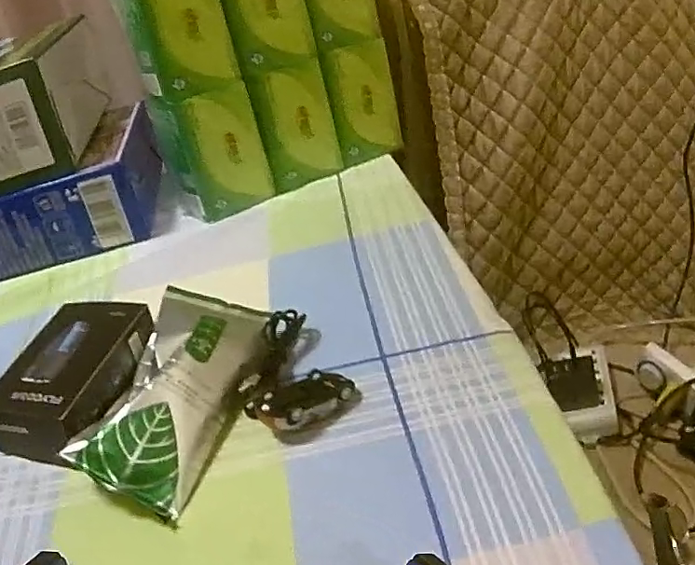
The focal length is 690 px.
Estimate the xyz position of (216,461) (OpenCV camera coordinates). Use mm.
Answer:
(-79, 108, 409)

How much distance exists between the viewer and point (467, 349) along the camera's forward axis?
0.467 metres

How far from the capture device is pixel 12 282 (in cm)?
66.4

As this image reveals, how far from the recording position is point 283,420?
40.2 centimetres

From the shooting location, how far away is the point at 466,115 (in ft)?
2.643

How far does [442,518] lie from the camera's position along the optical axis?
0.346 metres

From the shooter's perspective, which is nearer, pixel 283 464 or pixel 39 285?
pixel 283 464

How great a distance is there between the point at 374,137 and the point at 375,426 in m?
0.421

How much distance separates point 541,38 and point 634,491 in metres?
0.530

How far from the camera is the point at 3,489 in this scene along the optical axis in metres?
0.412

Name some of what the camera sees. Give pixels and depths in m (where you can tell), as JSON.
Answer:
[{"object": "padded chair", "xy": [556, 126], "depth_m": 0.831}, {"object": "black cable", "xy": [286, 330]}, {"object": "small dark toy car", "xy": [306, 401], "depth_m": 0.420}, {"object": "black product box", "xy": [64, 376], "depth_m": 0.433}]

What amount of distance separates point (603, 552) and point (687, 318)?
0.740 metres

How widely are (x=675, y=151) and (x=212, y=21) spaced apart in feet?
2.024

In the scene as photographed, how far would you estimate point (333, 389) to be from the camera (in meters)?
0.433

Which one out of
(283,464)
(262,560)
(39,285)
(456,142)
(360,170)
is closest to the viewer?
(262,560)

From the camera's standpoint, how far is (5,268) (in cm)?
66.6

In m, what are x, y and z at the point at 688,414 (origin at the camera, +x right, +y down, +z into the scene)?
(0.424, 0.143, 0.776)

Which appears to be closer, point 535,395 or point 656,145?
point 535,395
